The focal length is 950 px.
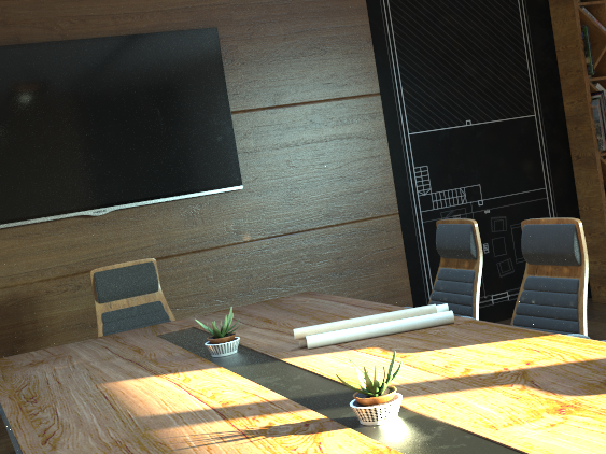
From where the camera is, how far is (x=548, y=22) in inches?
314

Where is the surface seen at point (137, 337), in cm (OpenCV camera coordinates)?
(-83, 55, 490)

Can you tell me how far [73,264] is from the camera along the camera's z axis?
6484mm

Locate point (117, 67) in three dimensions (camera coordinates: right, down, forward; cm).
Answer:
(-124, -108, 651)

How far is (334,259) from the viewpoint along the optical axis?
23.5 ft

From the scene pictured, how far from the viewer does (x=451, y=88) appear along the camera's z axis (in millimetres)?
7634

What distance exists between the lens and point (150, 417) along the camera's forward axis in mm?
3132

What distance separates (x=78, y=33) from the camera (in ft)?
21.3

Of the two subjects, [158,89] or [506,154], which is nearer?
[158,89]

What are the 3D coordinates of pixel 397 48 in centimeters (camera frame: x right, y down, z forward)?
(75, -141, 746)

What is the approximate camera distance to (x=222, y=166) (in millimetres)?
6779

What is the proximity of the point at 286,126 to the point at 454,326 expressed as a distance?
351 cm

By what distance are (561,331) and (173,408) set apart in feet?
5.74

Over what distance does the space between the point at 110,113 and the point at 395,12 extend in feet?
7.94

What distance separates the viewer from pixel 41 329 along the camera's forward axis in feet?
21.0

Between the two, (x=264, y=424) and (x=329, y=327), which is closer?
(x=264, y=424)

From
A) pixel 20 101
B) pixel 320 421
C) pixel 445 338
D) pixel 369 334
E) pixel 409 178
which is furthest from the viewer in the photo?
pixel 409 178

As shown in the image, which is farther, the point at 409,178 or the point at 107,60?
the point at 409,178

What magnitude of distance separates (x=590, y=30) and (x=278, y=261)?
323cm

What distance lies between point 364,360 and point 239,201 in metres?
3.59

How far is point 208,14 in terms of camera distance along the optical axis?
681 centimetres

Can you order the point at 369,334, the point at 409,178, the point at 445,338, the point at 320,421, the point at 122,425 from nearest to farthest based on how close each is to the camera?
the point at 320,421 < the point at 122,425 < the point at 445,338 < the point at 369,334 < the point at 409,178

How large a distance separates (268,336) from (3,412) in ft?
3.80
